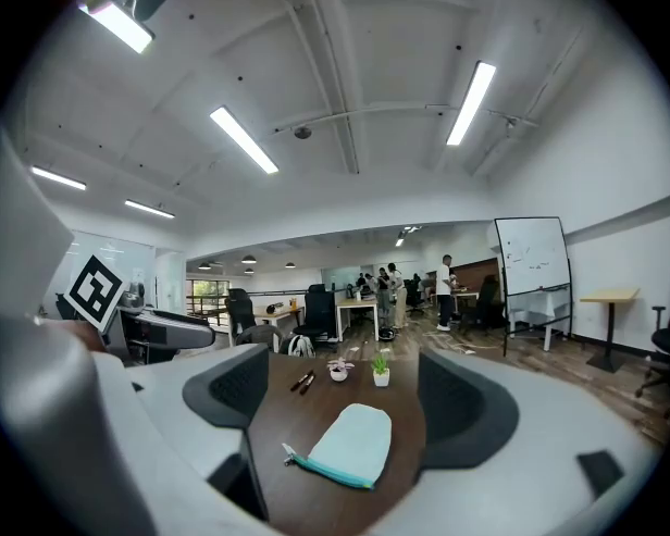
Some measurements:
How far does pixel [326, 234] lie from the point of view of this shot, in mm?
3207 millimeters

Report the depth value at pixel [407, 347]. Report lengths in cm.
238 centimeters

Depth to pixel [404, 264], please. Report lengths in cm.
538 centimeters

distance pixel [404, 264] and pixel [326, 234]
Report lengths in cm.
339 centimeters

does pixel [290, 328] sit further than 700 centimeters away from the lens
No

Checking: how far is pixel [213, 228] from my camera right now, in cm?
390 centimeters

